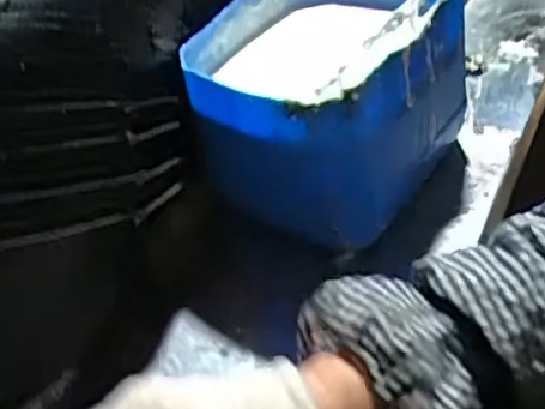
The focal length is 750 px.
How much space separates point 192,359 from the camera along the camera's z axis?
449 mm

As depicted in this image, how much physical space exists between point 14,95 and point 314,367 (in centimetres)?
21.9

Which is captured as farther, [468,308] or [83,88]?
[83,88]

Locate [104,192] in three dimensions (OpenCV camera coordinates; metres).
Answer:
(-0.091, -0.007, 0.415)

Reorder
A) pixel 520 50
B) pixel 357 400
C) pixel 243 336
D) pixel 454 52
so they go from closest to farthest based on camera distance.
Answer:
pixel 357 400 → pixel 243 336 → pixel 454 52 → pixel 520 50

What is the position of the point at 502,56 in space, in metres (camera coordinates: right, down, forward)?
(0.208, -0.133, 0.665)

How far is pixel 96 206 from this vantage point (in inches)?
16.15

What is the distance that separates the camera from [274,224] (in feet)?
1.69

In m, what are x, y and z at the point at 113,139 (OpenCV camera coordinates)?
(-0.088, -0.036, 0.422)

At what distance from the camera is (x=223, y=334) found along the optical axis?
0.46 m

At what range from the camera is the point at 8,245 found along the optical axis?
390mm

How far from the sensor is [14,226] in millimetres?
392

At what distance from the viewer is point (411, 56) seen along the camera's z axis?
45.3cm

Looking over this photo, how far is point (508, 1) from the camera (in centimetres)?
73.5

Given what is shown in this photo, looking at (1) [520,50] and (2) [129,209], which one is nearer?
(2) [129,209]

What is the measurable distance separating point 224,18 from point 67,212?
0.594 ft

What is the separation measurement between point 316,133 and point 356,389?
16.5cm

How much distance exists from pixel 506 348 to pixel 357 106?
162 mm

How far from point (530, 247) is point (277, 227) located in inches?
8.07

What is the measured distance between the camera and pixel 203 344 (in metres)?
0.46

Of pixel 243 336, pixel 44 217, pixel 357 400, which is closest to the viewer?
pixel 357 400
